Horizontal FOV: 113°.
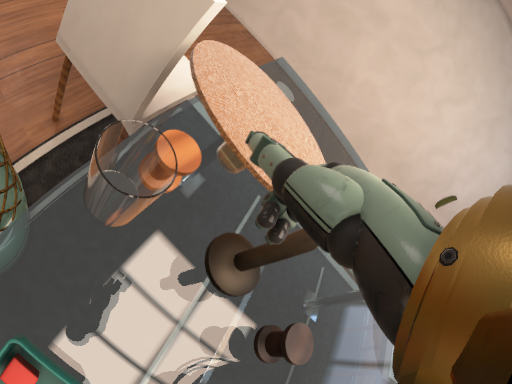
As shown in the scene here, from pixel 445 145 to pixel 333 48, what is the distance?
1848 mm

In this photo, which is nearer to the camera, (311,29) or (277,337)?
(277,337)

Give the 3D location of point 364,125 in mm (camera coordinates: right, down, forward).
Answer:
(1356, -831, 2983)

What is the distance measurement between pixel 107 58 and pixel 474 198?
4221 mm

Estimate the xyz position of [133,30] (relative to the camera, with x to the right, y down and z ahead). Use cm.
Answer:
(-28.7, -37.9, 48.1)

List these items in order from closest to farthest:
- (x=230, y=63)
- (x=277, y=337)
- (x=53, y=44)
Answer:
(x=277, y=337) → (x=230, y=63) → (x=53, y=44)

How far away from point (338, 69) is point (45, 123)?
2886mm

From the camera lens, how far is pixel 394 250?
57 millimetres

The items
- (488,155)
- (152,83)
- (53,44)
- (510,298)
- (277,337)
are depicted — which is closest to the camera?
(510,298)

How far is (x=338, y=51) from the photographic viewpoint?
2584 millimetres

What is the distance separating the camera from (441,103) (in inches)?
94.62

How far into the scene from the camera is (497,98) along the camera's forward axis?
2004 mm

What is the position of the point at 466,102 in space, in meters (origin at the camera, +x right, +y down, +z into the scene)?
(2.497, -1.062, 2.242)

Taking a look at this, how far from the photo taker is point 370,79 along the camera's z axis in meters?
2.628

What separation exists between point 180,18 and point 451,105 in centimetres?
320.5

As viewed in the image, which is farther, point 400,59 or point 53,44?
point 400,59

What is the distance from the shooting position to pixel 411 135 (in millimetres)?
2791

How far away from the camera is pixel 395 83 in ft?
8.297

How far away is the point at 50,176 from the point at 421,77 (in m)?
3.358

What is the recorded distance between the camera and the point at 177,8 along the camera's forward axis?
1.382ft

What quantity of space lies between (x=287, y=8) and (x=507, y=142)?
3.260 m

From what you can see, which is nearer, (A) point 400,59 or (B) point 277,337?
(B) point 277,337

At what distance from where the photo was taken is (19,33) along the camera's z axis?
2.668 ft
